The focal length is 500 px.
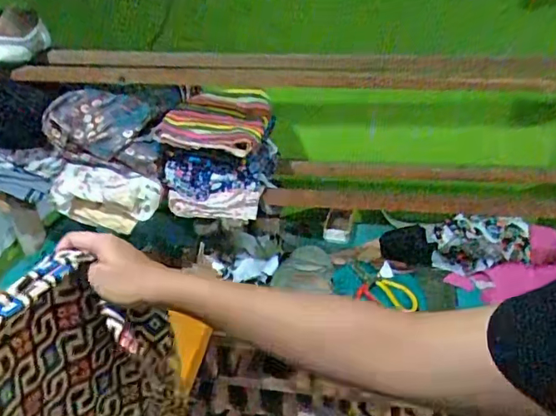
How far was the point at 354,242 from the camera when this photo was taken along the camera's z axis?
1.27 m

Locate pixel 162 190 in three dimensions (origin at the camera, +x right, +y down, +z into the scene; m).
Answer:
(-0.226, -0.035, 0.979)

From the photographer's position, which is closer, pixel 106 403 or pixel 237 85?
pixel 106 403

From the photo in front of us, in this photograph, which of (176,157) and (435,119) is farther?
(435,119)

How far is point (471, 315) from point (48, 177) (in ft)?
3.12

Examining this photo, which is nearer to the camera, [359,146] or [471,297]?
[471,297]

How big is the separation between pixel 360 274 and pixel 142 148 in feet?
1.76

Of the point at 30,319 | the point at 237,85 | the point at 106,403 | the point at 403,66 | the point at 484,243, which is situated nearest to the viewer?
the point at 30,319

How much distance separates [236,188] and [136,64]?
1.167ft

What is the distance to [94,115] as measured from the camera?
0.95 metres

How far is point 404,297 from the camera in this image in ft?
3.46

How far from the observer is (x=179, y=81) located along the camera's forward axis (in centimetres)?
100.7

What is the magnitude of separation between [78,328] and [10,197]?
77.7 centimetres

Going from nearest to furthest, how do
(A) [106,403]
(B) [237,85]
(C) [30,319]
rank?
(C) [30,319]
(A) [106,403]
(B) [237,85]

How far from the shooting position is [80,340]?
0.47 meters

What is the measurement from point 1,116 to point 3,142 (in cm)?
6.5

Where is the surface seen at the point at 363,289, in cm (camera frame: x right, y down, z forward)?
(18.2, 17.4, 106.3)

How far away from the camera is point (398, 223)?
1298mm

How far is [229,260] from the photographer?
115.2cm

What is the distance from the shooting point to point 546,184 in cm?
116.6

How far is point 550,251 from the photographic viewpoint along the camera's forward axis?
114.9cm

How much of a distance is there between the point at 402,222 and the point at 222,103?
0.56m

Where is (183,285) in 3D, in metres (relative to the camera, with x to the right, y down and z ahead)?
(-0.085, 0.070, 0.450)
